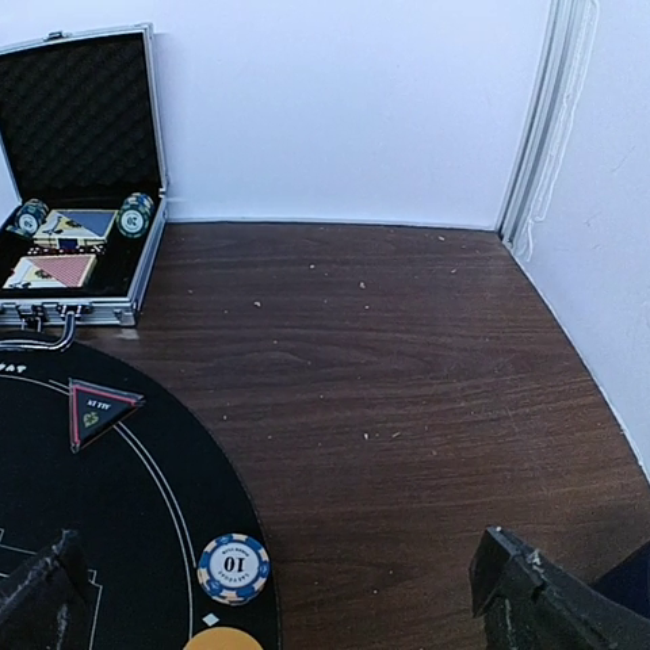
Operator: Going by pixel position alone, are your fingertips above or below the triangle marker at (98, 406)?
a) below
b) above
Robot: a
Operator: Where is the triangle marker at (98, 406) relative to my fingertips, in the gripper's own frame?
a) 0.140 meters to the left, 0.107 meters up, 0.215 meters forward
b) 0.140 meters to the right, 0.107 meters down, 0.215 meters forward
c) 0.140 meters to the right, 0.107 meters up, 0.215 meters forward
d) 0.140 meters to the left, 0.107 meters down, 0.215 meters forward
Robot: d
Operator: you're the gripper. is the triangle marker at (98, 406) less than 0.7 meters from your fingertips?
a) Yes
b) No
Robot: a
